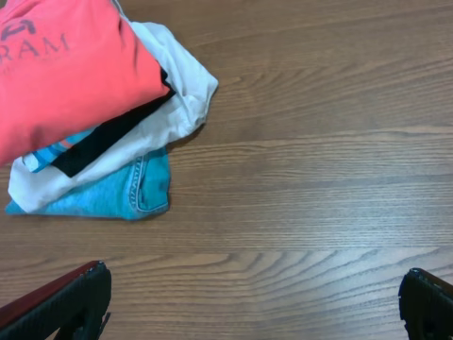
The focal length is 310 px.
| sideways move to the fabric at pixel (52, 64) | left by 22.4 cm |
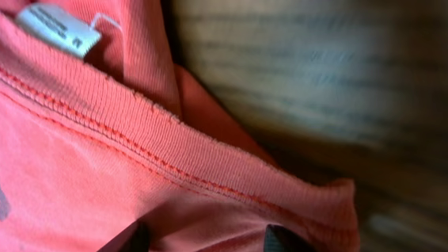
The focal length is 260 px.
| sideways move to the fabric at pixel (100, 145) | left by 3.6 cm |
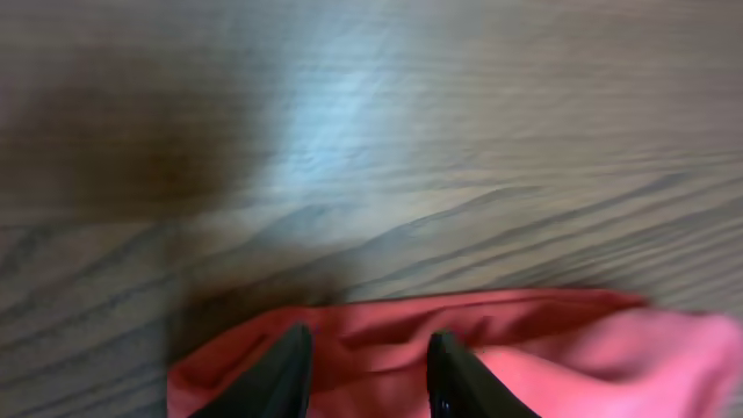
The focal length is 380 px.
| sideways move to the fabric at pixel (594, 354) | right by 9.4 cm |
